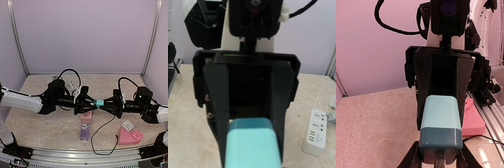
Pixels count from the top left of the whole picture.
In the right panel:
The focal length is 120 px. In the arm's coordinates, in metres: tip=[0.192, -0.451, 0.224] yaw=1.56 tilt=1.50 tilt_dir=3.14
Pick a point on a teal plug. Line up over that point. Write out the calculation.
Teal plug: pixel (440, 121)
Going straight down, the gripper lands at: (438, 145)
Error right in the picture ≈ 0.006 m
Error up in the picture ≈ -0.002 m
Picture right, in the arm's axes = (cos(yaw), sin(yaw)) = (cos(1.56), sin(1.56)) = (0.011, 1.000)
Picture up, in the arm's axes = (-sin(yaw), cos(yaw)) = (-1.000, 0.011)
Move = error right · picture right + error up · picture up = 0.006 · (0.011, 1.000) + (-0.002) · (-1.000, 0.011) = (0.002, 0.006) m
Target = tip + move = (0.192, -0.451) + (0.002, 0.006) = (0.194, -0.445) m
Length of the move = √(0.002² + 0.006²) = 0.006 m
Lined up before moving (within 0.02 m)? 0.006 < 0.02, so yes
